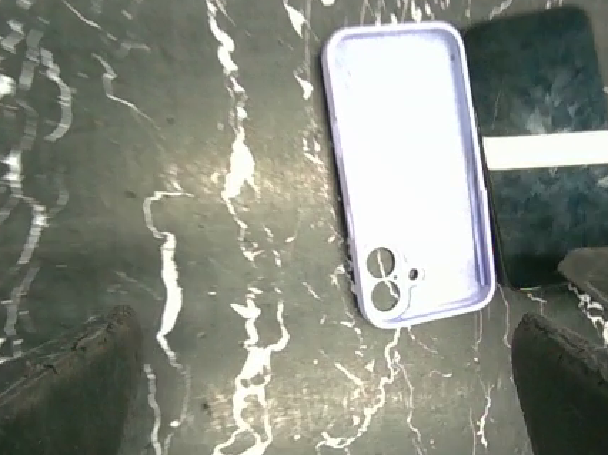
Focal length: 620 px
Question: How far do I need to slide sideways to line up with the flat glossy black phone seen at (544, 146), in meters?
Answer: right 0.117 meters

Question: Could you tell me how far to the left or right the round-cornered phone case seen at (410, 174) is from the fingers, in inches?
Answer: right 1.6 inches

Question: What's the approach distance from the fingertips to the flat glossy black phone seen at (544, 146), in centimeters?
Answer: about 17.8 centimeters

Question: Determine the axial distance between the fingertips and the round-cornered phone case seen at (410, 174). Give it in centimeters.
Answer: about 15.3 centimeters

